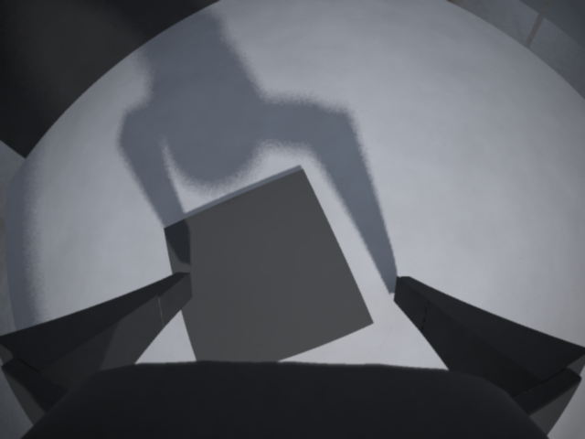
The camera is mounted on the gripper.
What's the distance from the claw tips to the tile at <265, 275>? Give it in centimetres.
Distance is 2.0 centimetres.

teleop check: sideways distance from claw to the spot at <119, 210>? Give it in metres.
Around 0.134 metres to the left.

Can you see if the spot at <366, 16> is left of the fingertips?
No

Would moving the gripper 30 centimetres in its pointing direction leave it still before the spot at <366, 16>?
No

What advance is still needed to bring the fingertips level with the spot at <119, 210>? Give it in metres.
0.049 metres in the pointing direction.

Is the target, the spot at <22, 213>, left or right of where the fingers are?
Hmm, left.

